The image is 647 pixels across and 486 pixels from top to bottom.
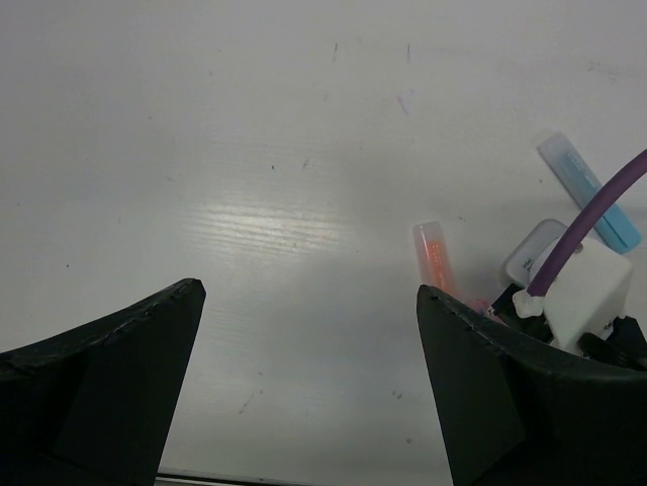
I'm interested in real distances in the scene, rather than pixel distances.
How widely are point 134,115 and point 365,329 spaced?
27.2cm

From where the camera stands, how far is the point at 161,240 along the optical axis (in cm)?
34.0

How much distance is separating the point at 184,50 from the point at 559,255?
333 millimetres

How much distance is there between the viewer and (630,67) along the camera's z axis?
349 millimetres

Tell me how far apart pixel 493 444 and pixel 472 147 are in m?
0.307

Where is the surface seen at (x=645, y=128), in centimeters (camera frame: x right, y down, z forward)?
(28.4, -10.5, 34.7)

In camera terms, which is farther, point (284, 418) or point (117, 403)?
point (284, 418)

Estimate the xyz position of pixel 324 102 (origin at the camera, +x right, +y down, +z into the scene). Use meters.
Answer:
(0.000, -0.125, 0.345)

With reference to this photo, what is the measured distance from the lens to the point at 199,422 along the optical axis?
1.100ft

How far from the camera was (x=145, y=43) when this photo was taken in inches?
13.60

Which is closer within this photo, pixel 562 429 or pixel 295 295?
pixel 562 429

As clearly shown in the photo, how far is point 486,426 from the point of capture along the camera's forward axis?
0.085 meters

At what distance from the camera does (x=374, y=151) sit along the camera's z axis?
1.129 feet

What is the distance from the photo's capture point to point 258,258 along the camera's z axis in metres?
0.340

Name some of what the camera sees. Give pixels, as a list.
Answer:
- blue marker (591, 192)

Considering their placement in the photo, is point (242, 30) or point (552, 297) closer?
point (552, 297)

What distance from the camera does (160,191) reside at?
0.341m

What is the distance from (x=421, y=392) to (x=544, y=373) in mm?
295
